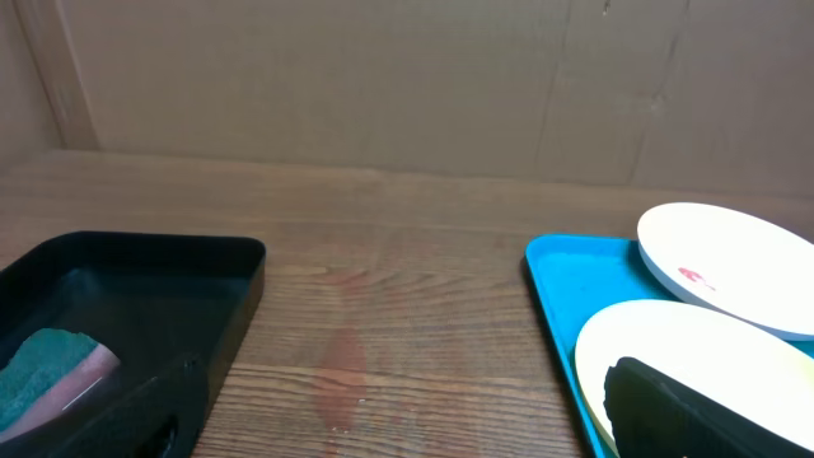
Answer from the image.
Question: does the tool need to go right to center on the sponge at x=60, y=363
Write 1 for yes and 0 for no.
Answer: 0

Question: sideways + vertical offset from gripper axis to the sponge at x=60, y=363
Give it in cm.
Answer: left 21.6 and down 11.4

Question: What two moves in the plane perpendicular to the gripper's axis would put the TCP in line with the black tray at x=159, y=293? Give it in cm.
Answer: left 21.3 and down 13.1

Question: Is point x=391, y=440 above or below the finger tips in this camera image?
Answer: below

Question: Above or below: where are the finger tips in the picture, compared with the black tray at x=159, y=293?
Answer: below

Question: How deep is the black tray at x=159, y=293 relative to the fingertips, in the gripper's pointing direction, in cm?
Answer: 22.2

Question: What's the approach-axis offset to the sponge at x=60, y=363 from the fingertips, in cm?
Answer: 12.1

